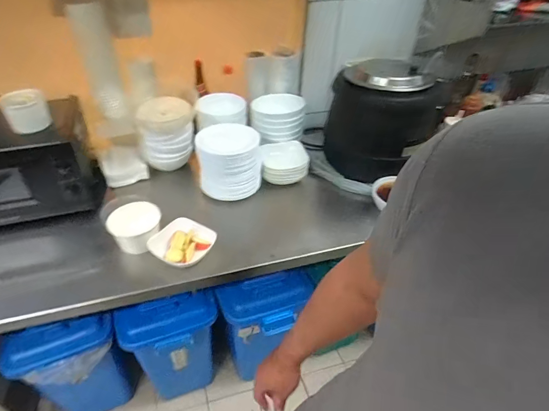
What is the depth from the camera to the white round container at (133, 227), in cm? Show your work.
Edge pixels: (104, 223), (160, 223)
Physical span parallel to the image plane ≈ 15.4 cm
Span in the image = 160 − 104 = 56 px
Focal length ≈ 350 px
Depth = focal length × physical span ÷ span in the image = 350 × 15.4 ÷ 56 = 96.2 cm
